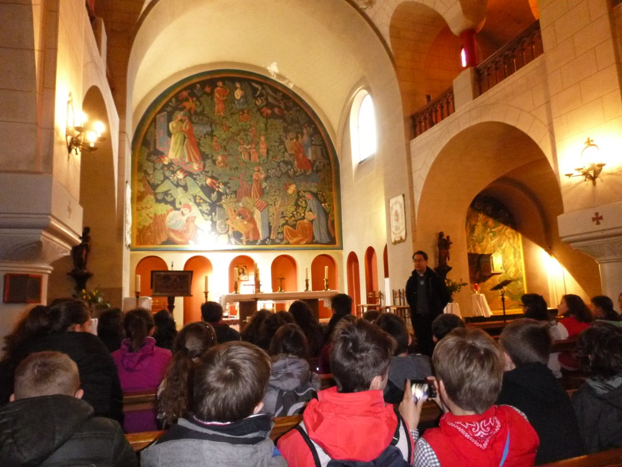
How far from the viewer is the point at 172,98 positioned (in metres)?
14.9

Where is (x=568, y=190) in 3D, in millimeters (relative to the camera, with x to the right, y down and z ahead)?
(3374, -560, 5906)

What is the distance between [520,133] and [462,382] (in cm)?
769

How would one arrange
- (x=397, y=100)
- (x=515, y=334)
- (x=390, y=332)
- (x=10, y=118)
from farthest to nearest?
(x=397, y=100) → (x=10, y=118) → (x=390, y=332) → (x=515, y=334)

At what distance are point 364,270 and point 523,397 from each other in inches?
482

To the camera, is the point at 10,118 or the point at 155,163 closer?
the point at 10,118

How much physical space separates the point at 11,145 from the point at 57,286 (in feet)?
14.3

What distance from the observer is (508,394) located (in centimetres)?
202

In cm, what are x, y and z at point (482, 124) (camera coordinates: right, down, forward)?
(299, -189, 787)

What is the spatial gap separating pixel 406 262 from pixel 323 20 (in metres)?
6.78

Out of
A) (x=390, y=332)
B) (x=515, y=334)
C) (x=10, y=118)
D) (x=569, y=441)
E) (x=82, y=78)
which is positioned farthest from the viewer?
(x=82, y=78)

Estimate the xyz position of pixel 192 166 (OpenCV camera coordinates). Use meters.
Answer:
(-3.89, -2.20, 14.77)

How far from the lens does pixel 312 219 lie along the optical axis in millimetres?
15664

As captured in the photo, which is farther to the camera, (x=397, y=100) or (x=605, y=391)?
(x=397, y=100)

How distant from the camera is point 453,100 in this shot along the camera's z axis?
880 centimetres

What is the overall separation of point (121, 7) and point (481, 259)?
10.2 meters

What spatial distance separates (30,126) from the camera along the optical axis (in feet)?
12.7

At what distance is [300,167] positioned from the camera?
15.8 metres

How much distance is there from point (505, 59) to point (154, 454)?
8023 mm

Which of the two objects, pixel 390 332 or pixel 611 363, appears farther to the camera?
pixel 390 332

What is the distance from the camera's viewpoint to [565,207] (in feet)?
19.5

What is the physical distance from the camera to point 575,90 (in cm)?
577

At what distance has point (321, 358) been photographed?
3.54 metres
